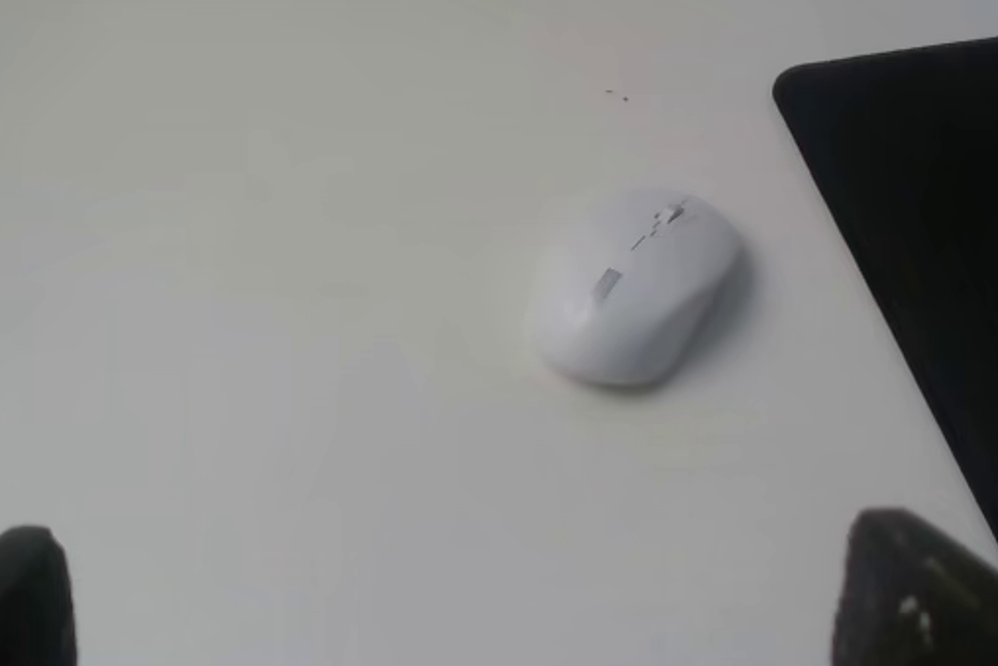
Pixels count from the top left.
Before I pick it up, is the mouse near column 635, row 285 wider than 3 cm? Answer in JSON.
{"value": true}
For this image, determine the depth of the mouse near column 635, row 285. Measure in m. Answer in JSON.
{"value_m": 0.460}
